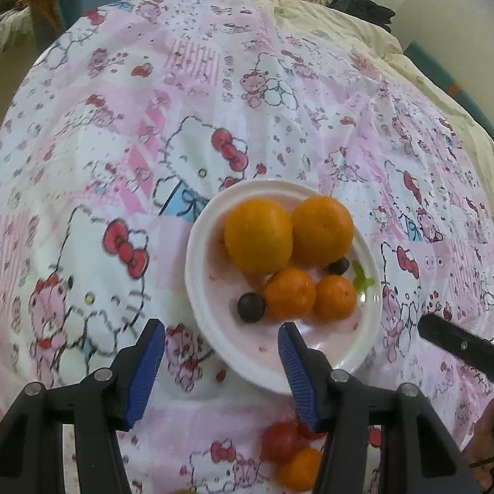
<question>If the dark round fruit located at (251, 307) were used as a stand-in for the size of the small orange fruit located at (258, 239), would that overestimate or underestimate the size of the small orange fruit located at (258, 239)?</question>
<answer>Underestimate.</answer>
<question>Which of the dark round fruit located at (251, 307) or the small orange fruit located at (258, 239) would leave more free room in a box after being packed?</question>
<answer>The dark round fruit.</answer>
